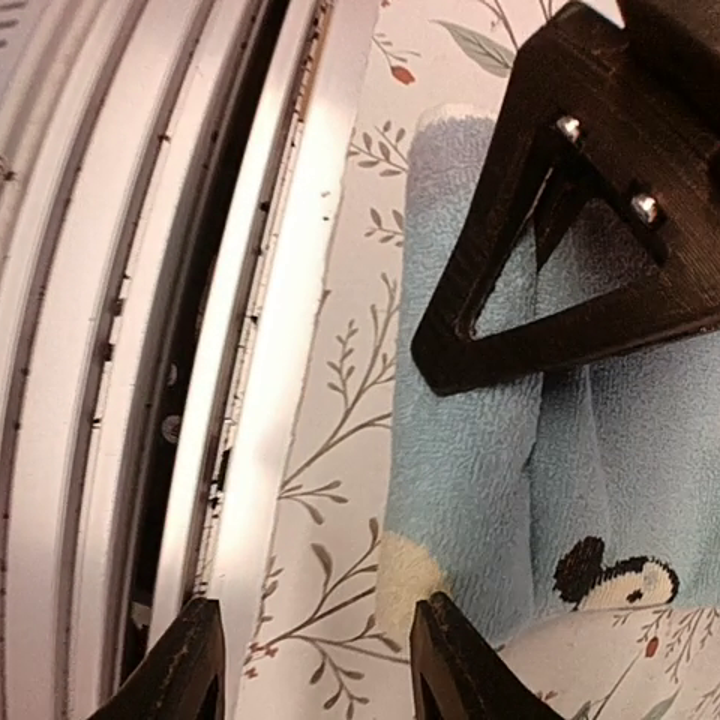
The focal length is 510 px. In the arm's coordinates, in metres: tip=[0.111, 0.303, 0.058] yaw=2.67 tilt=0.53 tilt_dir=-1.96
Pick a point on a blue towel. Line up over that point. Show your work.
Blue towel: pixel (603, 486)
Going straight down, the gripper lands at: (325, 551)
Gap right in the image ≈ 0.079 m
Gap up in the image ≈ 0.017 m
Image right, in the arm's axes = (cos(yaw), sin(yaw)) = (cos(2.67), sin(2.67)) = (-0.891, 0.454)
Image up, in the arm's axes = (-sin(yaw), cos(yaw)) = (-0.454, -0.891)
Move = gap right × image right + gap up × image up = 0.079 × (-0.891, 0.454) + 0.017 × (-0.454, -0.891) = (-0.078, 0.021) m
New position = tip + move = (0.111, 0.303) + (-0.078, 0.021) = (0.033, 0.324) m
Distance to move = √((-0.078)² + 0.021²) = 0.081 m
Lined up before moving (within 0.02 m)? 0.081 ≥ 0.02, so no
